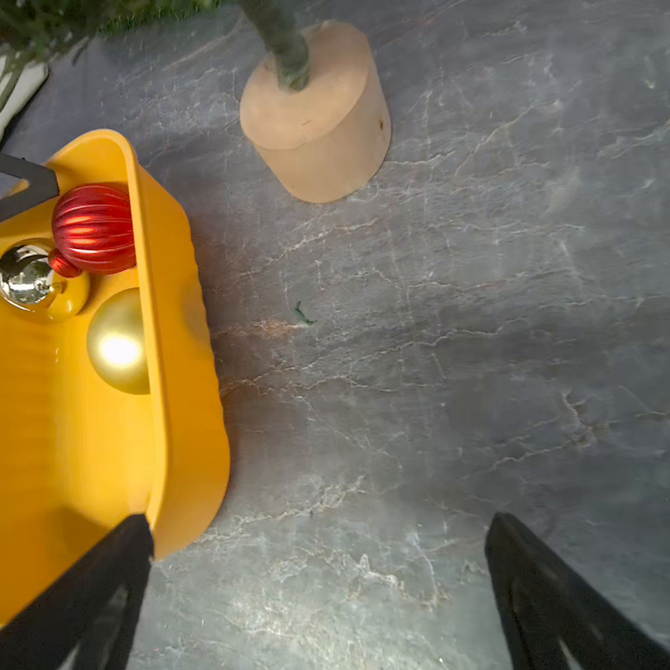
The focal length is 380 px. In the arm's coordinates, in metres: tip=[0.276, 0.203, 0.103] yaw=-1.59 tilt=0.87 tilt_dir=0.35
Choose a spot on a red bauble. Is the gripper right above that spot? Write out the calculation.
Red bauble: pixel (91, 215)
Going straight down, the gripper lands at: (395, 506)
Gap right in the picture: about -0.165 m
Gap up in the picture: about 0.152 m
Picture right, in the arm's axes = (cos(yaw), sin(yaw)) = (cos(-1.59), sin(-1.59)) = (-0.019, -1.000)
Picture up, in the arm's axes = (-sin(yaw), cos(yaw)) = (1.000, -0.019)
Move = gap right * picture right + gap up * picture up = -0.165 * (-0.019, -1.000) + 0.152 * (1.000, -0.019) = (0.155, 0.162) m
Goal = tip + move = (0.276, 0.203) + (0.155, 0.162) = (0.431, 0.365) m
Distance to move = sqrt(0.155^2 + 0.162^2) = 0.224 m
Lined up (within 0.02 m)? 0.224 >= 0.02, so no
